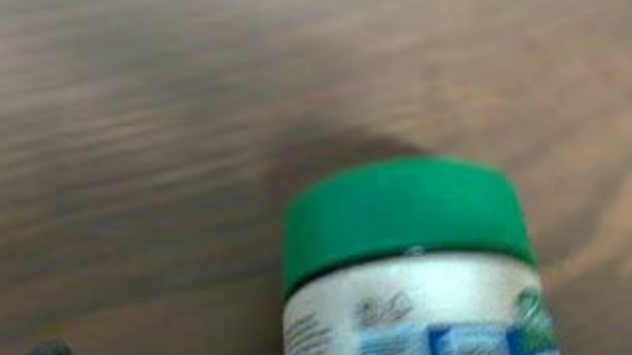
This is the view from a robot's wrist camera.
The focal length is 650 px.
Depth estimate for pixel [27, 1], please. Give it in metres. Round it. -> 0.24 m
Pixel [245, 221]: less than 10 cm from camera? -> No
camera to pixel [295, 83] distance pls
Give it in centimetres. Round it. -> 24 cm
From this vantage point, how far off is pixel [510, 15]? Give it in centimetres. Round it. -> 28 cm
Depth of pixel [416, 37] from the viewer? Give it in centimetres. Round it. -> 26 cm
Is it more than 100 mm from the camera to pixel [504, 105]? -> Yes
